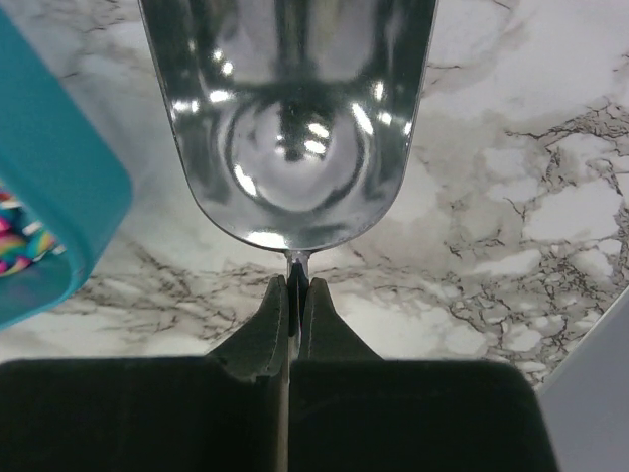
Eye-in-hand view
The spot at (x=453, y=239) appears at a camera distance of 21 cm.
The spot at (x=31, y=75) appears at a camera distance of 14 cm.
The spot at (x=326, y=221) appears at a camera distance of 12 cm.
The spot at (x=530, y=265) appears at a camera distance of 23 cm.
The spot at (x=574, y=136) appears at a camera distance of 19 cm.
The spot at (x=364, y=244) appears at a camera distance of 21 cm.
